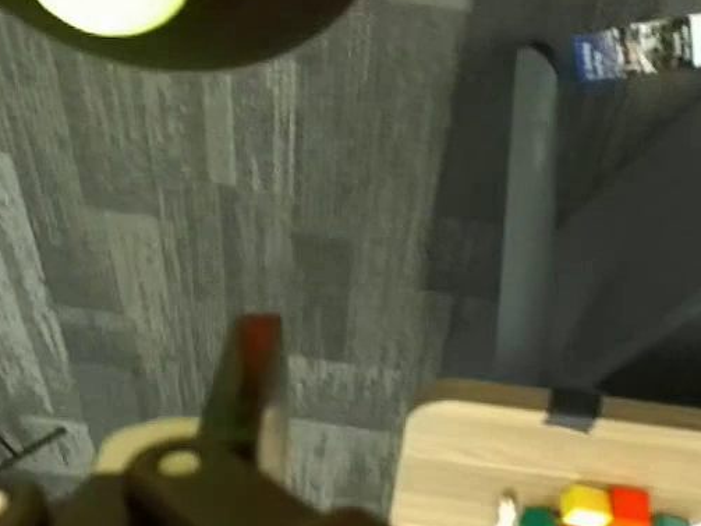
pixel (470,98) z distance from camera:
1.3 metres
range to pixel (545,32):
1.2 metres
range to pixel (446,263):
1.6 metres
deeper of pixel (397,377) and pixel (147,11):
pixel (397,377)
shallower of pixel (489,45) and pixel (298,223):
pixel (489,45)
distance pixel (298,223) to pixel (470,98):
0.4 metres
